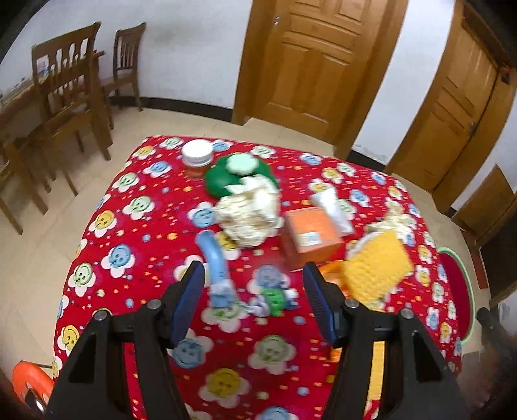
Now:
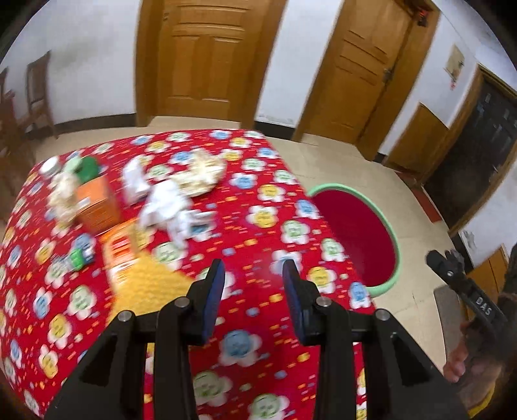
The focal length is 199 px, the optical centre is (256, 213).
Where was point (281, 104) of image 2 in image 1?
[379, 139]
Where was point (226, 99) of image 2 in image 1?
[325, 119]
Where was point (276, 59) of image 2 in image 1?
[382, 93]
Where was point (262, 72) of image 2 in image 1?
[367, 103]
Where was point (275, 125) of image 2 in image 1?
[369, 159]
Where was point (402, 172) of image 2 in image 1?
[465, 231]
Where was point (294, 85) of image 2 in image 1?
[394, 123]
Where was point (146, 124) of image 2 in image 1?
[242, 123]
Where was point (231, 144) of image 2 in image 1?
[389, 193]
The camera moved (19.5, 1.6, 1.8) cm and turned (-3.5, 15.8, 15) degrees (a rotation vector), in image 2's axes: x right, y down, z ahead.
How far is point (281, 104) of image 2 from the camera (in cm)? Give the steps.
In image 1: (379, 139)
Lens distortion: too large to triangulate
Depth by eye: about 135.7 cm
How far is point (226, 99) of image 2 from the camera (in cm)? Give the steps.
In image 1: (325, 119)
Lens distortion: too large to triangulate
Depth by eye: about 145.6 cm
